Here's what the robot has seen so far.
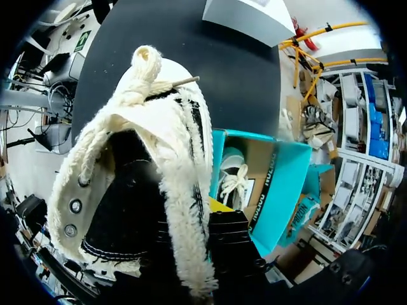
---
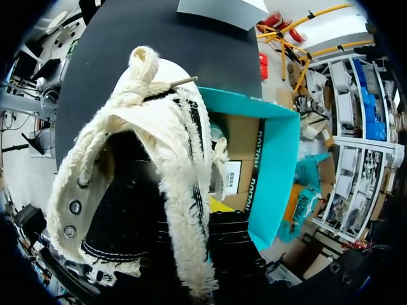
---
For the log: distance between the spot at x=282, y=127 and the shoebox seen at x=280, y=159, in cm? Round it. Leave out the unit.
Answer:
9
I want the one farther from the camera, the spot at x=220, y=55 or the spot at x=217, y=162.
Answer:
spot at x=220, y=55
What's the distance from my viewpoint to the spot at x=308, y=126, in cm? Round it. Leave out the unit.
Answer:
121
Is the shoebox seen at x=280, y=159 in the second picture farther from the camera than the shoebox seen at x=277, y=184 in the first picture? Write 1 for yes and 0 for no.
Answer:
0
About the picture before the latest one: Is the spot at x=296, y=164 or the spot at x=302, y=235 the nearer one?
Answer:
spot at x=296, y=164
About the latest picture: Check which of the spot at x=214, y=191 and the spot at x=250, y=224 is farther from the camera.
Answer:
spot at x=250, y=224
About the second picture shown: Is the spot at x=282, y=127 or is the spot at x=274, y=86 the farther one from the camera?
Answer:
spot at x=274, y=86
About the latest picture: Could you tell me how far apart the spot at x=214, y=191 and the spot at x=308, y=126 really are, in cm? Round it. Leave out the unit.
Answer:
156
